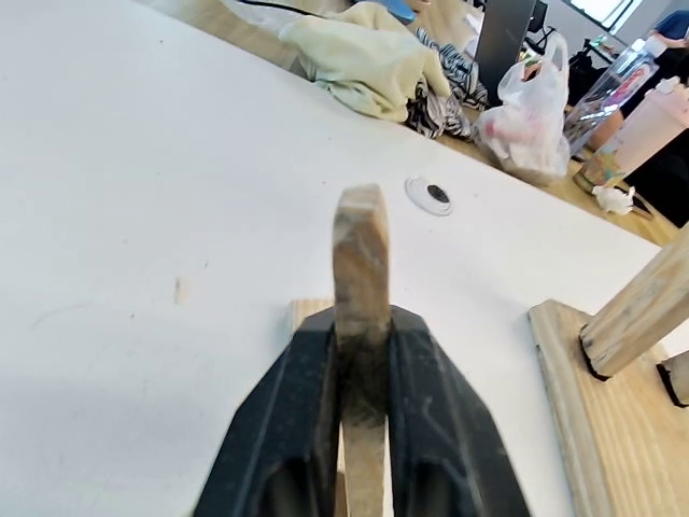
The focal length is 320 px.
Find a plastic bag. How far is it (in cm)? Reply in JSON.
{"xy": [520, 131], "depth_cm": 49.3}
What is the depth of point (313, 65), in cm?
39.1
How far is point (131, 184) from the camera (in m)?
0.216
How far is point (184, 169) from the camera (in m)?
0.241
